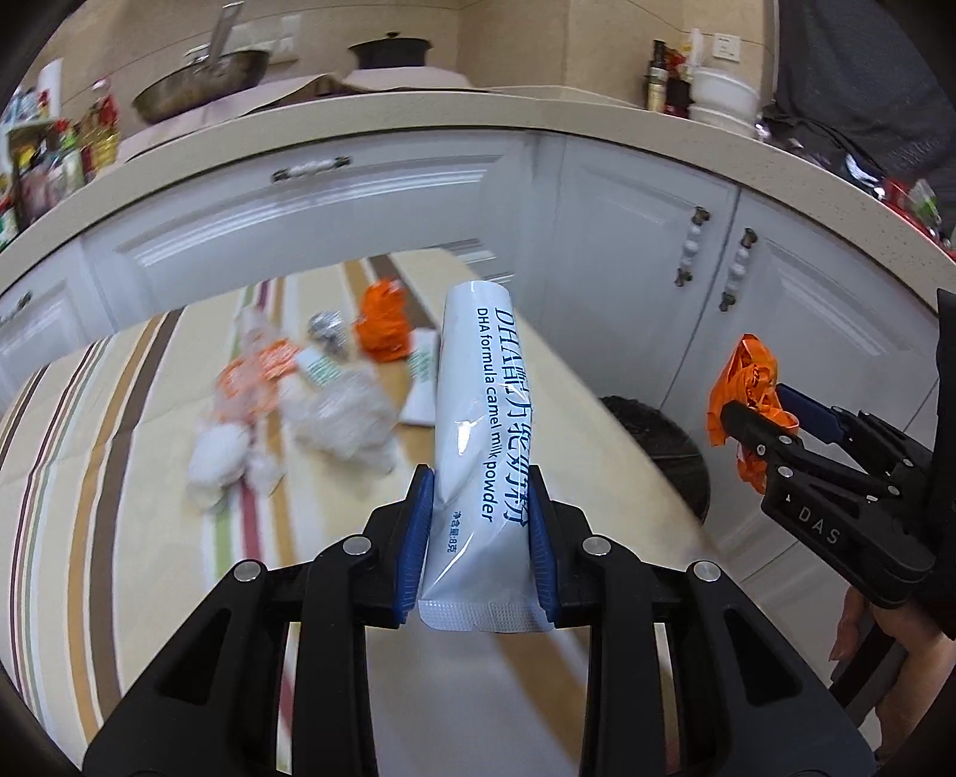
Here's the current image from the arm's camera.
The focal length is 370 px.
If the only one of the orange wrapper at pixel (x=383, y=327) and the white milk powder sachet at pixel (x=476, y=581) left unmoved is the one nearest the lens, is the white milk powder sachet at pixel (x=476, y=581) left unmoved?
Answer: Yes
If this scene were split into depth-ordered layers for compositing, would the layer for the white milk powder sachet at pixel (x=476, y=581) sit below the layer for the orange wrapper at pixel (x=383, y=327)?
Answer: No
